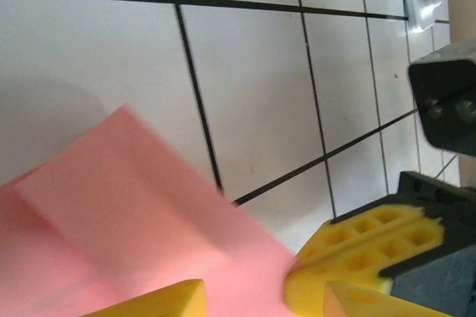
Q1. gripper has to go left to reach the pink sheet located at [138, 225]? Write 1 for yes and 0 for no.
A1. 1

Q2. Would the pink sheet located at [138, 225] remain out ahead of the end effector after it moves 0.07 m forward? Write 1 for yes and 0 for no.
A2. 0

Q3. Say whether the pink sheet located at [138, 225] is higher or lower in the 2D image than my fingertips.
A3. higher

